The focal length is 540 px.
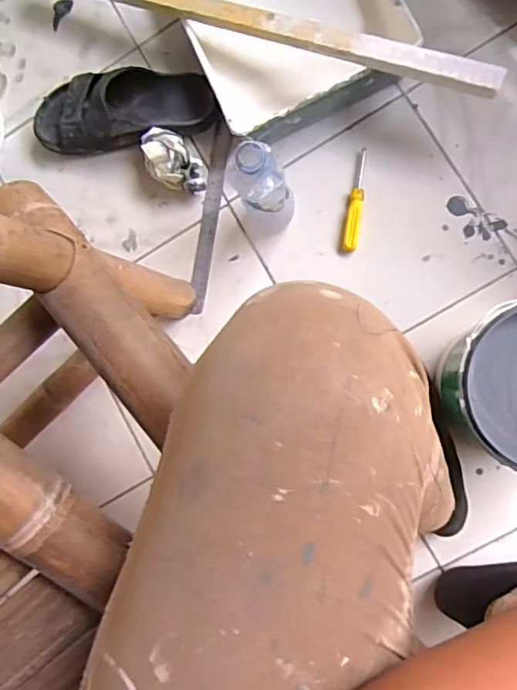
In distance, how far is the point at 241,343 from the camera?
0.958 feet

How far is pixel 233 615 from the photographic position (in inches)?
10.51

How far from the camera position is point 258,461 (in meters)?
0.266

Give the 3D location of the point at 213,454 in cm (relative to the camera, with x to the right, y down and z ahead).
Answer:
(-2.3, 5.7, 27.8)

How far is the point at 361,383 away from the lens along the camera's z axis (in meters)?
0.276

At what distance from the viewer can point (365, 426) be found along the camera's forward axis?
0.276m

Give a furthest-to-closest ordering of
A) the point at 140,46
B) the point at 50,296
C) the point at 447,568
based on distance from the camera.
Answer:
the point at 140,46 → the point at 447,568 → the point at 50,296

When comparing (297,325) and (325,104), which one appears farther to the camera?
(325,104)

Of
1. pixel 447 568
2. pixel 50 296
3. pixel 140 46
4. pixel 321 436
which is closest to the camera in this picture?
pixel 321 436

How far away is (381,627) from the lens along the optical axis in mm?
296

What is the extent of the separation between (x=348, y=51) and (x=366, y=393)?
0.579m

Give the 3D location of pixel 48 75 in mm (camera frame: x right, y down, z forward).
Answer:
(-350, -449, 892)

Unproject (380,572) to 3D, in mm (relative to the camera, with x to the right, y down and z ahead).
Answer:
(67, 125, 294)

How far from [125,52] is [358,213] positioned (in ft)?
1.478

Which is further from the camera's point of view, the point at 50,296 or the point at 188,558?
the point at 50,296

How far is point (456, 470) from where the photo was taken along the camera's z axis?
68.7 cm

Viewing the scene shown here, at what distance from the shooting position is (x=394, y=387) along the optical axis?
29.0cm

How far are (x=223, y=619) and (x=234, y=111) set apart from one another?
660 millimetres

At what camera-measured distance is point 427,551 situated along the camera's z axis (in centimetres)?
73.3

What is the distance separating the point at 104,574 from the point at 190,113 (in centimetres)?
66.8

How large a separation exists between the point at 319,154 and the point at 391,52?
0.538ft

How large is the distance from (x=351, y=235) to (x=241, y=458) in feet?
1.817

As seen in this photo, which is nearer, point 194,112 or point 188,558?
point 188,558
